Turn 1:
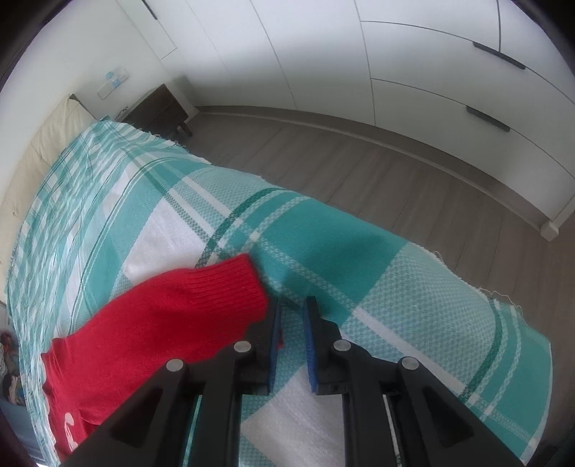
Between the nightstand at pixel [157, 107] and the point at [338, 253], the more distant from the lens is the nightstand at pixel [157, 107].
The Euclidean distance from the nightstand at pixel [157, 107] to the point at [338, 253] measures 153.3 cm.
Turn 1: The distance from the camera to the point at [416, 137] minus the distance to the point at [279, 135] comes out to -33.3 cm.
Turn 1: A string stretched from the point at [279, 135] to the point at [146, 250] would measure 94.4 cm.
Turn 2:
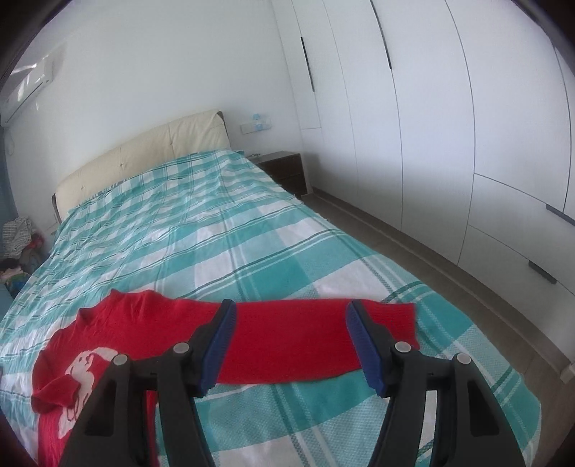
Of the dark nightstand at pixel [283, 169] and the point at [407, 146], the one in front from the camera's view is the point at [407, 146].
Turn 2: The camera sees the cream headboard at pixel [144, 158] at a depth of 126.3 cm.
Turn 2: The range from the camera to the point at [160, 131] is 127.3 cm.
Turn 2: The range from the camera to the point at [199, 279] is 37.4 cm.
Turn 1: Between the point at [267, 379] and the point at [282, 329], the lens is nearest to the point at [267, 379].
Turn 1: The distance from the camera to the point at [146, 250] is 16.2 cm.
